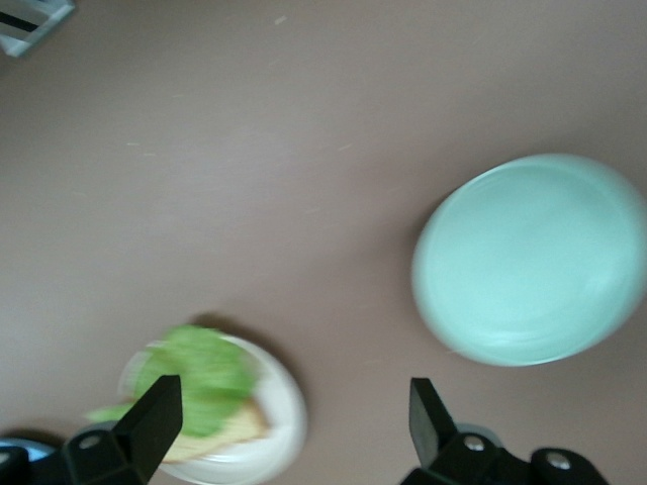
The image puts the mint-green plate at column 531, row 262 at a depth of 37.4 cm.
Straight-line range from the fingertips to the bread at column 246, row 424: 31.8 cm.
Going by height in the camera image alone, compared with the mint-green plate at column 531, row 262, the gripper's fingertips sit lower.
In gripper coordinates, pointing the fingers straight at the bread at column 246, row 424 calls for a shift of 7.6 cm left and 17.4 cm down.
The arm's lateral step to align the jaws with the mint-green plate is 21.0 cm right.
